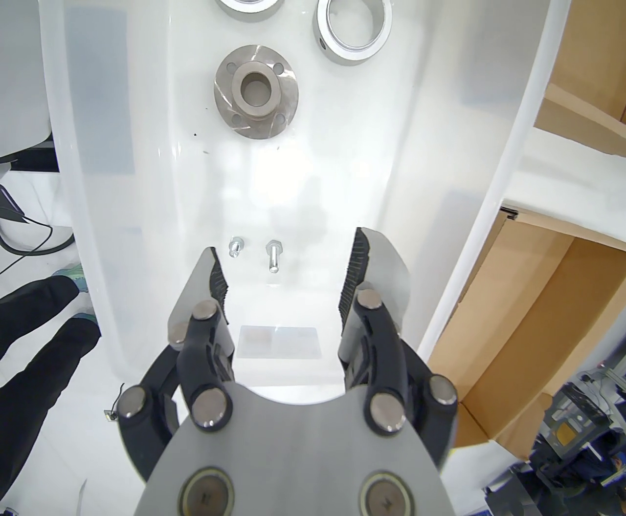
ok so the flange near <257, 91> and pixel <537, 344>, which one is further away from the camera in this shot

pixel <537, 344>

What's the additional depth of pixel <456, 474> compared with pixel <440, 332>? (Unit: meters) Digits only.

2.372

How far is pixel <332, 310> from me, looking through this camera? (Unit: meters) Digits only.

0.254

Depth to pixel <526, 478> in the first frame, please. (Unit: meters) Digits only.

2.551

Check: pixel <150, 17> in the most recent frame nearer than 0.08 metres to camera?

no

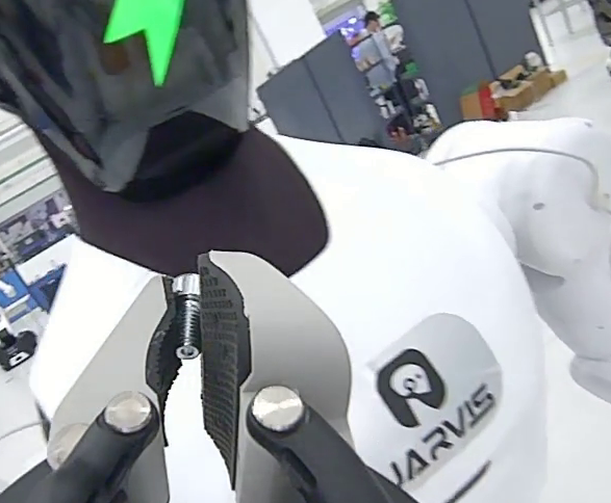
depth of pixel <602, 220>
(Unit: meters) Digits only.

0.407

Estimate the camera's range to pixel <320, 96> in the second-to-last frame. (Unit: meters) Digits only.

0.165

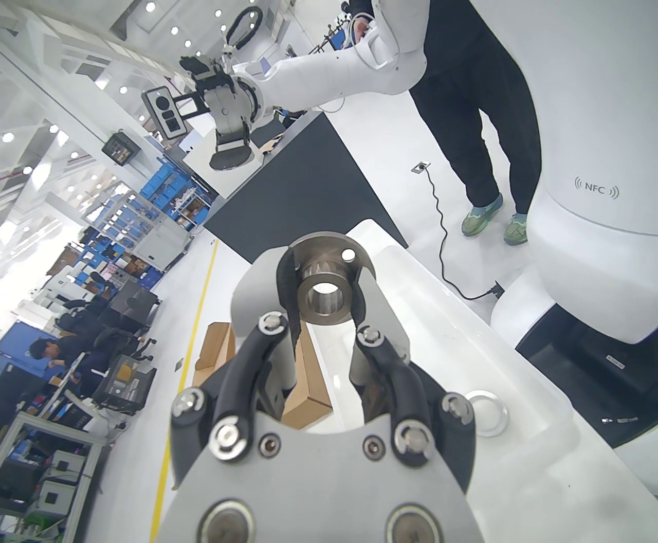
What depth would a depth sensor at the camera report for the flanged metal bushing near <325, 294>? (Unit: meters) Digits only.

0.142

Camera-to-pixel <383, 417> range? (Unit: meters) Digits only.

0.064

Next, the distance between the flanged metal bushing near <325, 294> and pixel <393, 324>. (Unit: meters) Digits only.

0.052

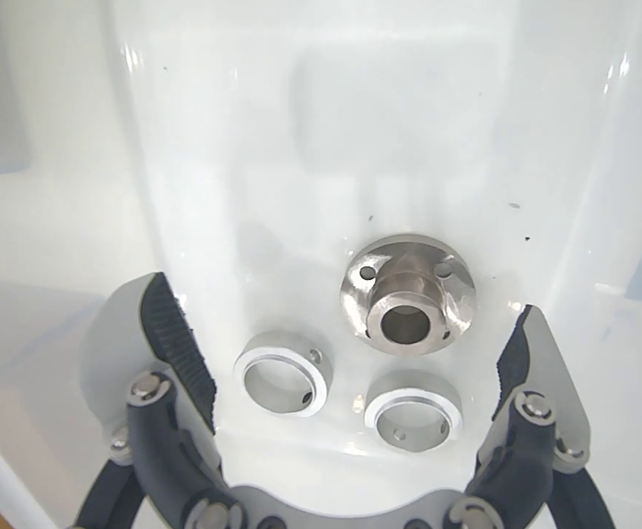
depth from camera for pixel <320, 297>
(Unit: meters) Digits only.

0.162

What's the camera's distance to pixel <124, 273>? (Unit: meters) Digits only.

0.183

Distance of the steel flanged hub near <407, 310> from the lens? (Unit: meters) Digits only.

0.131

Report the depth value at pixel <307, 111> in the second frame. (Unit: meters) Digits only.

4.403

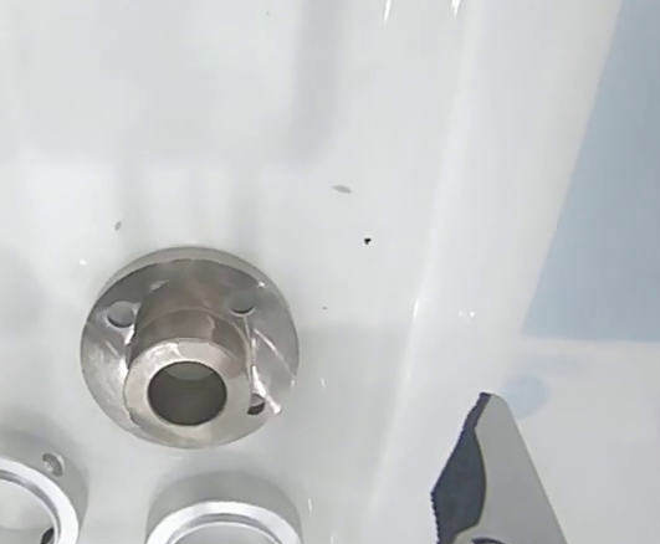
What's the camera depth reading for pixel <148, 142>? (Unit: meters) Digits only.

0.138

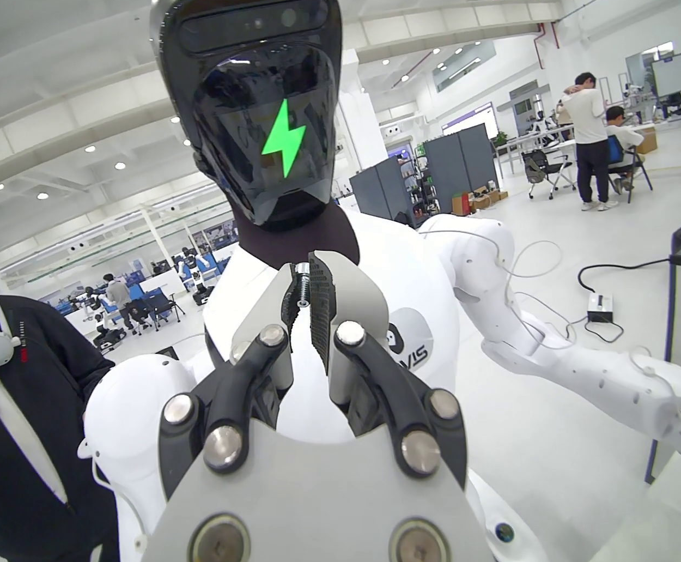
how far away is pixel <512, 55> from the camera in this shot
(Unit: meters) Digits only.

5.598

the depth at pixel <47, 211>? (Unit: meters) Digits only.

4.920

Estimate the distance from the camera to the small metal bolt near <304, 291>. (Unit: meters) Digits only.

0.126

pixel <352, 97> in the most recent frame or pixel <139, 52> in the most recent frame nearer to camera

pixel <139, 52> in the most recent frame

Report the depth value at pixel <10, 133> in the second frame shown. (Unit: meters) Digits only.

5.495

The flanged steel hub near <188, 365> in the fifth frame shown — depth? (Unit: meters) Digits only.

0.134

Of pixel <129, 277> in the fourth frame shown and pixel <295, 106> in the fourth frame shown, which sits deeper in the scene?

pixel <129, 277> in the fourth frame shown

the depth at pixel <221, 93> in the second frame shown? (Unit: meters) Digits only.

0.264

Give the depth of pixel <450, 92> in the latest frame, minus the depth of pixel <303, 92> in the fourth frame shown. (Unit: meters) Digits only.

6.284

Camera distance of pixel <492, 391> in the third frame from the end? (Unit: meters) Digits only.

0.160

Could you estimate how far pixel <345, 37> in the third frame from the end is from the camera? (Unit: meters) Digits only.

0.118

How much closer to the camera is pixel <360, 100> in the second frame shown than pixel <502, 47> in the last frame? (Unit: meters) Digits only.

1.253

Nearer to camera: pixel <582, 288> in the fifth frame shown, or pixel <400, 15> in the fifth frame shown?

pixel <400, 15> in the fifth frame shown

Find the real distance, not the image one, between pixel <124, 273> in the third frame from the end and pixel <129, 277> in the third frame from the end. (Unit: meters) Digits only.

0.003

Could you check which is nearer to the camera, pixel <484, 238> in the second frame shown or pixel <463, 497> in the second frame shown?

pixel <463, 497> in the second frame shown

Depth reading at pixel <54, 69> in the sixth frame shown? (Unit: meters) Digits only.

2.780

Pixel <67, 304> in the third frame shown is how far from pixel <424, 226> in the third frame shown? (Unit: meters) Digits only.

4.608

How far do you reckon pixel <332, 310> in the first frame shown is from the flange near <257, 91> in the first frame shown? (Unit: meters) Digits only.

0.207

